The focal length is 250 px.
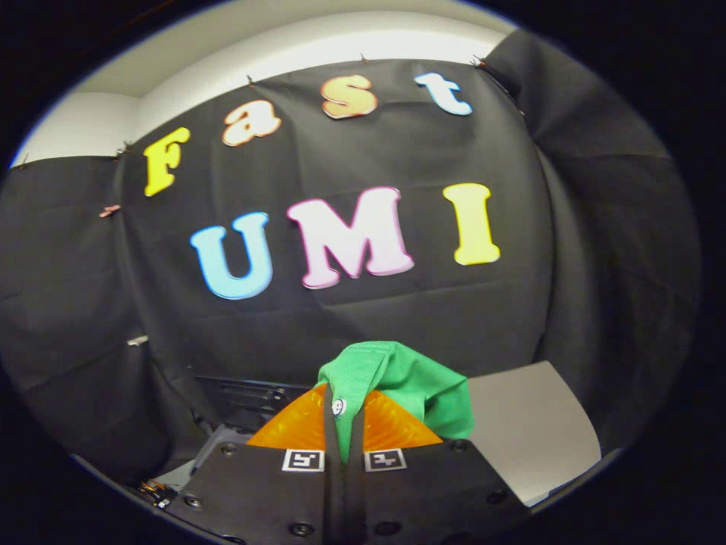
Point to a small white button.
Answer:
(336, 409)

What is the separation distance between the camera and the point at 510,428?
19.8 cm

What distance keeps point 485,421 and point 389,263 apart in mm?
607

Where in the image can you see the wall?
(220, 72)

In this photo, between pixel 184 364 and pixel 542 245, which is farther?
pixel 184 364

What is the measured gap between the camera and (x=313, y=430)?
0.081 meters

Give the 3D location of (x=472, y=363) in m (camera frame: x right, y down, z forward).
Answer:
(0.419, 0.387, 0.812)

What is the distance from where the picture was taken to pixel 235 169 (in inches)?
28.96

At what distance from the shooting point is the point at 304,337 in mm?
814

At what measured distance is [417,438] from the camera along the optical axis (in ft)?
0.247

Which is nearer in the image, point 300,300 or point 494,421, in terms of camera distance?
point 494,421

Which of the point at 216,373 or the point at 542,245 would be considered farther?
the point at 216,373

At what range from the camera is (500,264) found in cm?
76.8

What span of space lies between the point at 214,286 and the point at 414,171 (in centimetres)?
84.0

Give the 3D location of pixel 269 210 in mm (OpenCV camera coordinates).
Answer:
(-306, -238, 759)

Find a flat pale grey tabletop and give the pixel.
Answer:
(530, 431)

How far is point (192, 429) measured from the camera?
85.5 cm

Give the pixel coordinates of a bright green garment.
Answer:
[405,382]

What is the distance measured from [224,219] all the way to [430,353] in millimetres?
909

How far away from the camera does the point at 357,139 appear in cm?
72.2

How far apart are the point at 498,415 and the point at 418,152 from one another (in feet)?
2.724
